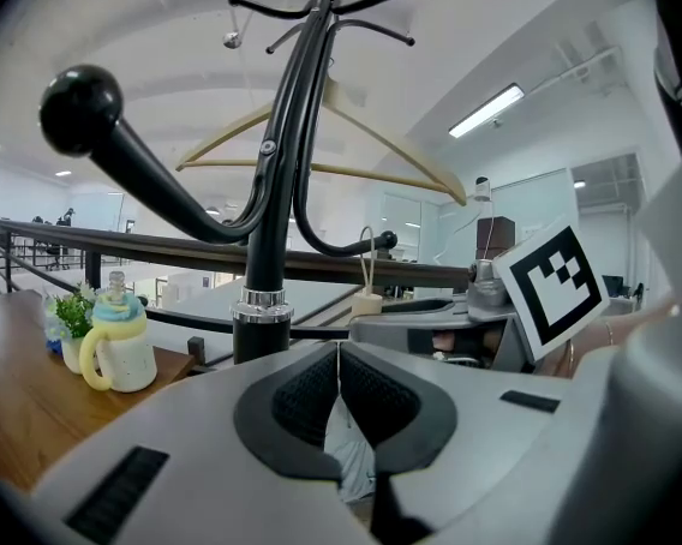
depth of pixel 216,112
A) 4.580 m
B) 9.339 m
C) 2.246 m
C)

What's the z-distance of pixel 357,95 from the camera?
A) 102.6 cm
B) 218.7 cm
B)

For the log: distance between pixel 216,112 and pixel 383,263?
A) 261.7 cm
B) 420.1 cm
B)

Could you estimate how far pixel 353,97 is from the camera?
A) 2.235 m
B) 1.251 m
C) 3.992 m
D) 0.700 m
A)

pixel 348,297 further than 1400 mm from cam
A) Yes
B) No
A)

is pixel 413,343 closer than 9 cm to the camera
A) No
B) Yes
A)

